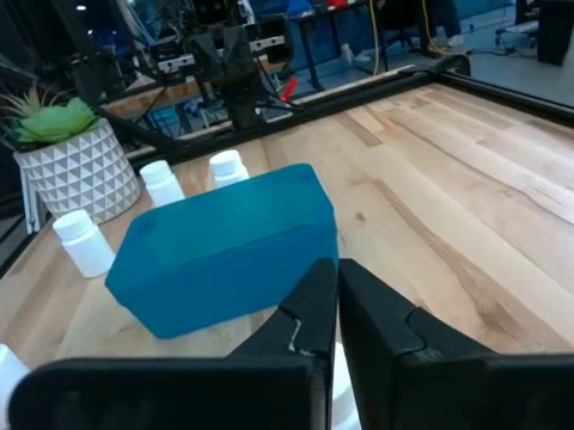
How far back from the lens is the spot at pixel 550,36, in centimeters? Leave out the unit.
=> 316.3
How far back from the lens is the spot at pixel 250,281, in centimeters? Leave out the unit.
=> 30.9
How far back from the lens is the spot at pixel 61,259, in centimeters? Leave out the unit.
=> 51.7
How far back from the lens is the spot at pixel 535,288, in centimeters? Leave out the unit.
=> 26.6
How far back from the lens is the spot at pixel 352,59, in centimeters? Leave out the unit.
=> 532.4
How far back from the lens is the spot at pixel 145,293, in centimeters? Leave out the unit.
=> 29.7
